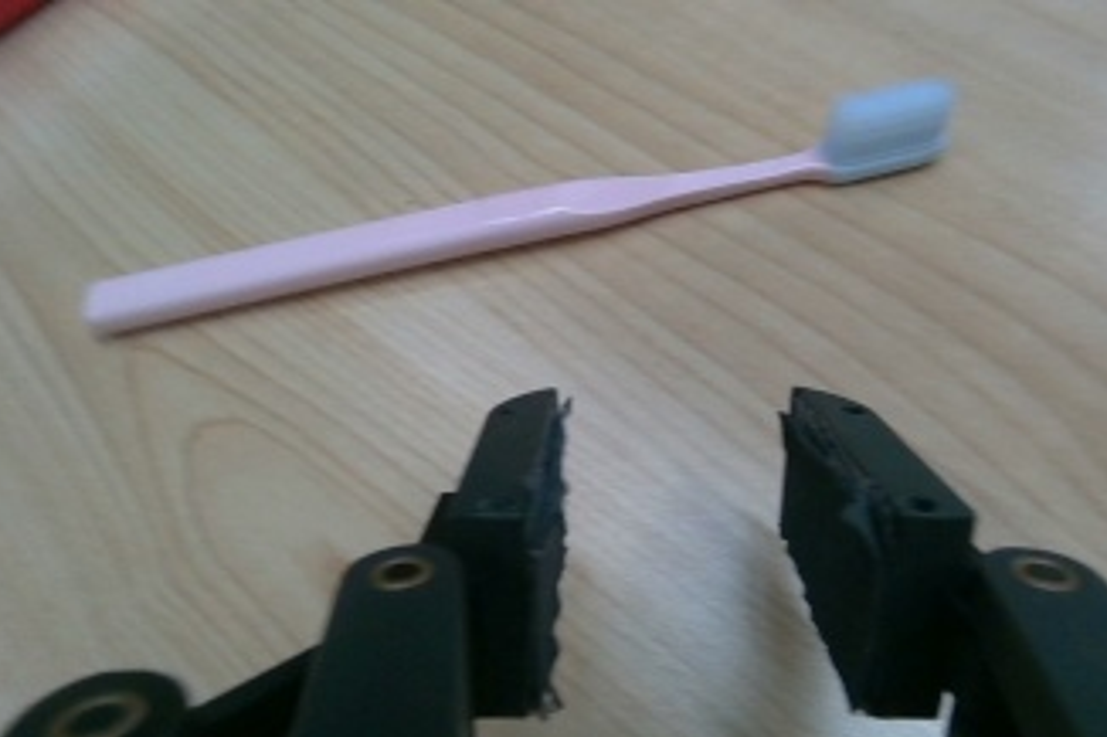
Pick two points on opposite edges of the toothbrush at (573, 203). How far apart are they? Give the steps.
Real size ≈ 18.8 cm
Opposite edges: (85, 316), (949, 116)
Size in pixels = √((949 - 85)² + (316 - 116)²) = 887 px
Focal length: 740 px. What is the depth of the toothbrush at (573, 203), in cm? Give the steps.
Depth = focal length · real size / size in pixels = 740 · 18.8 / 887 = 15.7 cm
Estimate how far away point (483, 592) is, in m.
0.07
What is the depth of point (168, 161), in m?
0.18
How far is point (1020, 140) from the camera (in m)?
0.17
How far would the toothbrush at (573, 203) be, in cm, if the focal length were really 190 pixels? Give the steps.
Depth = focal length · real size / size in pixels = 190 · 18.8 / 887 = 4.0 cm
